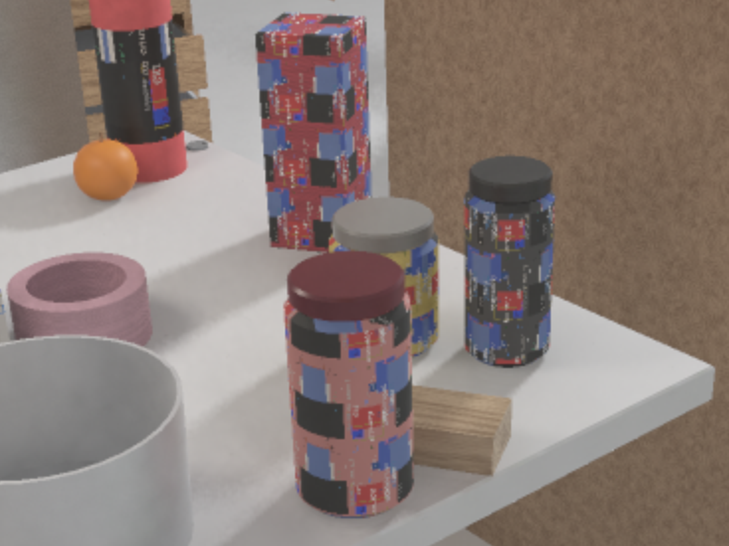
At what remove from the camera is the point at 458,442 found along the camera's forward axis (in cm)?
88.4

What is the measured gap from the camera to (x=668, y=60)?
4.484ft

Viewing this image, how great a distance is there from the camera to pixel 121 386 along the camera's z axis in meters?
0.881

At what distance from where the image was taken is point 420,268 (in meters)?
1.002

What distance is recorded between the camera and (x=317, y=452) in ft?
2.719

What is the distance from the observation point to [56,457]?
2.983ft

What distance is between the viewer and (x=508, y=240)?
968 mm

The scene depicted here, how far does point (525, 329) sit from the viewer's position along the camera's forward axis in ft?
3.276

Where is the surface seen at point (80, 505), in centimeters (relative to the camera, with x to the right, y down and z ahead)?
(-15.3, 12.5, 74.1)

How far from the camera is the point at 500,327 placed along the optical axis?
3.271 ft
